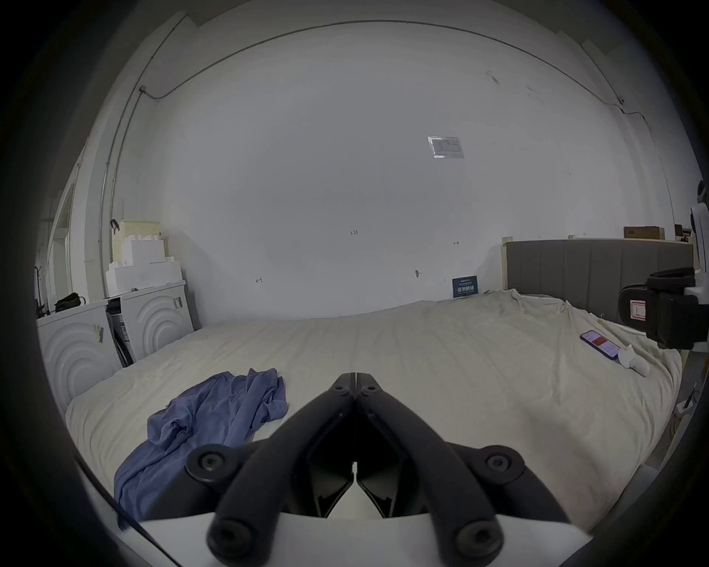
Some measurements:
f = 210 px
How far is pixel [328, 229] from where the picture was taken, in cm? 119.1 centimeters
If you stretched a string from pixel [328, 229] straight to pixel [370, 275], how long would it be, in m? 0.364 meters
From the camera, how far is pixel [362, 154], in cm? 111.7 centimeters
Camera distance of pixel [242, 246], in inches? 48.2 inches
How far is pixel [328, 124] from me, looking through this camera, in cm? 108.7 centimeters
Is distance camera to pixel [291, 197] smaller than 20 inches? nope
